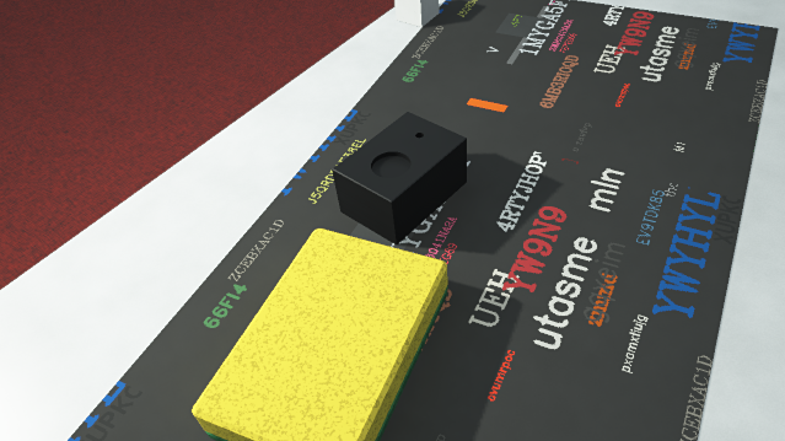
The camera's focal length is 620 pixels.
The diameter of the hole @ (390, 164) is 0.9 inches.
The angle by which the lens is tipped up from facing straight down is 45 degrees.
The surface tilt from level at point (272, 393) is 0 degrees.
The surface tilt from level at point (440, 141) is 0 degrees.
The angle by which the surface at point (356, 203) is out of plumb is 0 degrees.
